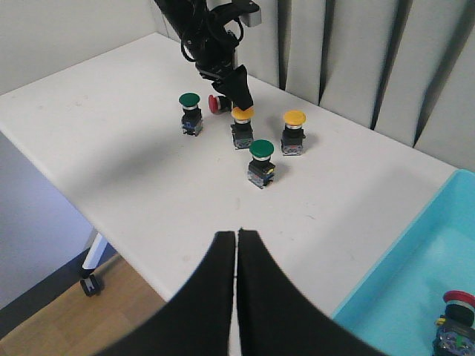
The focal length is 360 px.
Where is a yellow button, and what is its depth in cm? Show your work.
Location: (294, 118)
Edge pixels: (283, 117), (305, 117)
Size in the image = 305 - 283 = 22 px
Actual size ≈ 3.6 cm
Depth = focal length × actual size / size in the image = 360 × 3.6 / 22 = 58.9 cm
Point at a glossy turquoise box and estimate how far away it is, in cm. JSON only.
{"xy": [393, 308], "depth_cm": 45.1}
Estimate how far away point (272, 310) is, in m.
0.071
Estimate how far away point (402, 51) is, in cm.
56.5
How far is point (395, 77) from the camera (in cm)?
60.1
